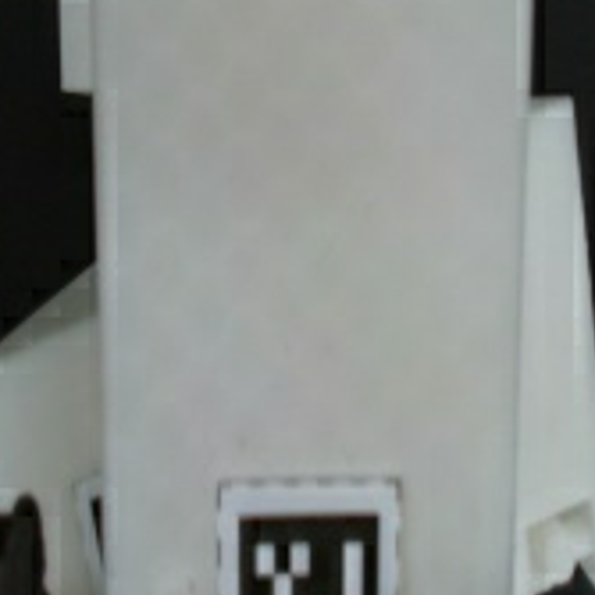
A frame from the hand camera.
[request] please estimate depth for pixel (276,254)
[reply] Approximately 75 millimetres
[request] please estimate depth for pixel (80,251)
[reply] Approximately 239 millimetres
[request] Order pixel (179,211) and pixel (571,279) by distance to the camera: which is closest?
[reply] Pixel (179,211)
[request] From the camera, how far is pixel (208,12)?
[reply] Approximately 71 millimetres
